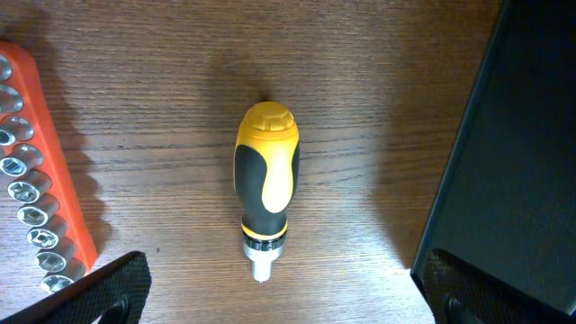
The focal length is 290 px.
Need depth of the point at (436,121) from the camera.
Close to 0.157 meters.
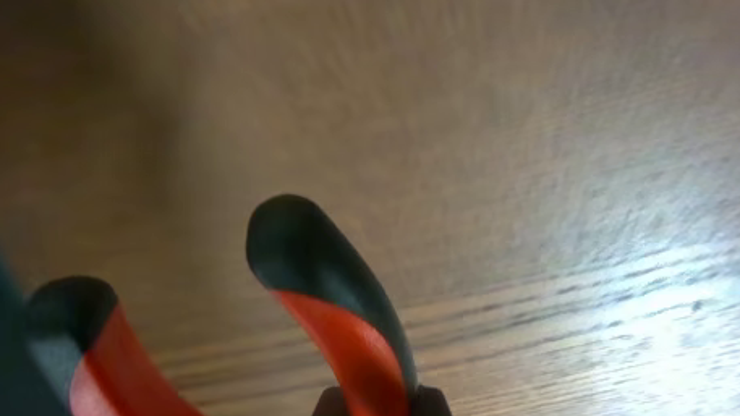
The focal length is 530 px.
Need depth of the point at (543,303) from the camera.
Close to 0.188 meters.
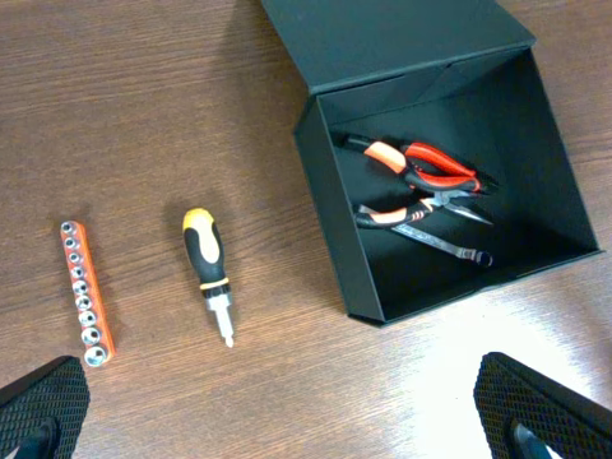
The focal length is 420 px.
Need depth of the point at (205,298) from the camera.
Close to 0.343 meters.
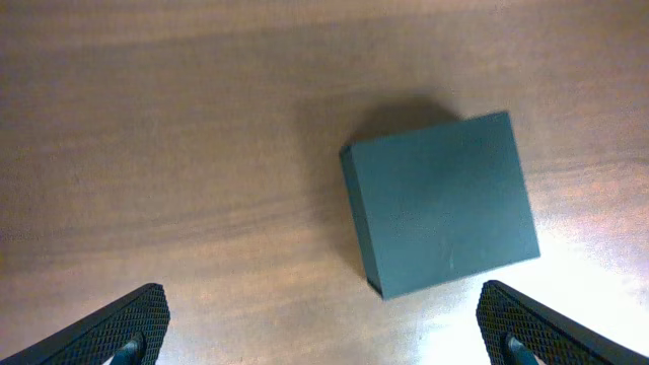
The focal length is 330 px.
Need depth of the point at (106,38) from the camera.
Close to 0.425 meters.
